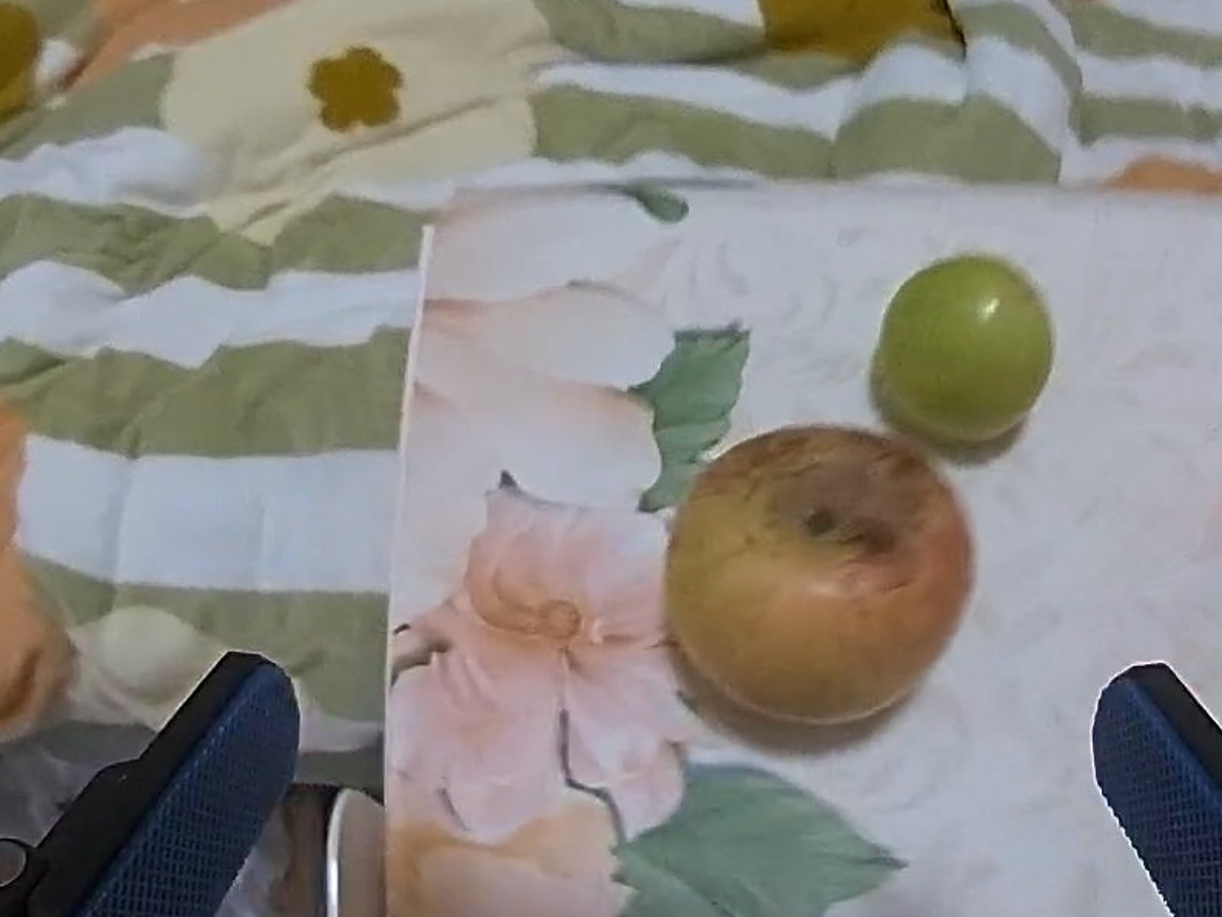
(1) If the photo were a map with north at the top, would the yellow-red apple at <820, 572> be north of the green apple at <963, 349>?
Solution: No.
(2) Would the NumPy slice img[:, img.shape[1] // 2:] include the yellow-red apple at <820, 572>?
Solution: Yes.
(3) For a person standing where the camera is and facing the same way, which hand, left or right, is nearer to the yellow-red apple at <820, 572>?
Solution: Right.
